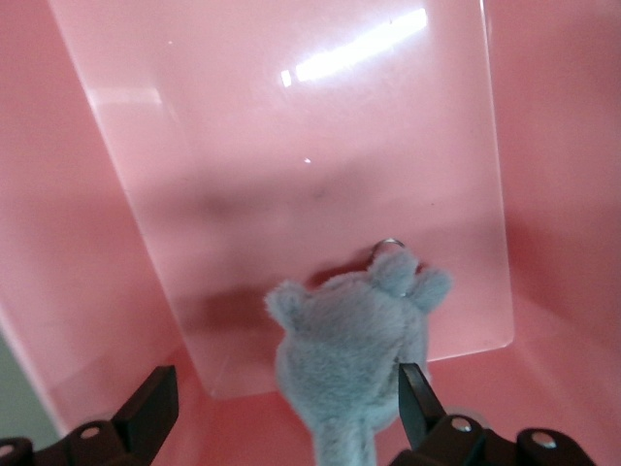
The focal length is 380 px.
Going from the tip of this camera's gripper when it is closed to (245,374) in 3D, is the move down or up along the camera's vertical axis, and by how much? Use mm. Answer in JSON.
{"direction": "down", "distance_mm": 39}

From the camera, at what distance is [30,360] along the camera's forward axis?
15.1 centimetres

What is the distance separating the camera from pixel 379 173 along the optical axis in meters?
0.219

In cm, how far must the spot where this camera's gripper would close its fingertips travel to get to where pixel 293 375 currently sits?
3.7

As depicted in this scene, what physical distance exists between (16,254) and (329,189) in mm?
153

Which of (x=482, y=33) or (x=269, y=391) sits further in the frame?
(x=269, y=391)

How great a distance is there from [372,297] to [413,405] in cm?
7.6

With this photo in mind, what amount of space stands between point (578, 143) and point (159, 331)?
242mm

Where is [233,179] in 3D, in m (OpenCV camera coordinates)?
(-0.047, -0.033, 0.222)

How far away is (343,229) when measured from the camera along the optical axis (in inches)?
9.06

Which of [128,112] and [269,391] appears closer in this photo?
[128,112]

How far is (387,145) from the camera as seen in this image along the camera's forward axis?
21.4cm

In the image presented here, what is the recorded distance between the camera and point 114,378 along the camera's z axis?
0.192m

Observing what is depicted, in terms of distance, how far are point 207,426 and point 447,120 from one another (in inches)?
9.75

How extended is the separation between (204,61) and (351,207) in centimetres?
11.5

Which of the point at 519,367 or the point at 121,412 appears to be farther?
the point at 519,367

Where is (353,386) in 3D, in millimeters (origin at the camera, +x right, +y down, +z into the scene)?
(20, 75, 185)

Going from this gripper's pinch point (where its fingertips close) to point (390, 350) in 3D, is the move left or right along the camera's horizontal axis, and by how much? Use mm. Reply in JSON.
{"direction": "right", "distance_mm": 50}

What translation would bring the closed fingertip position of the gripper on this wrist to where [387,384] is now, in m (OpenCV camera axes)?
(0.048, 0.015, 0.023)

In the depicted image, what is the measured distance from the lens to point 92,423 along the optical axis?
106 mm

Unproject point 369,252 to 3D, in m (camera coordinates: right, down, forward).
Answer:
(0.035, 0.011, 0.234)

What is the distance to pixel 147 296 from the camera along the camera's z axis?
231 millimetres

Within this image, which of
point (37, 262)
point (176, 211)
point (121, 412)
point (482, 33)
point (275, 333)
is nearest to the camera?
point (121, 412)

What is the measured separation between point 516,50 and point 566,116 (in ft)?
0.143

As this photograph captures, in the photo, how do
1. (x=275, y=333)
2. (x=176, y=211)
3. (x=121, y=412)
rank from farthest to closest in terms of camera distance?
(x=275, y=333), (x=176, y=211), (x=121, y=412)

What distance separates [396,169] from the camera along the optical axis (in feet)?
0.715

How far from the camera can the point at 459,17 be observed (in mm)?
192
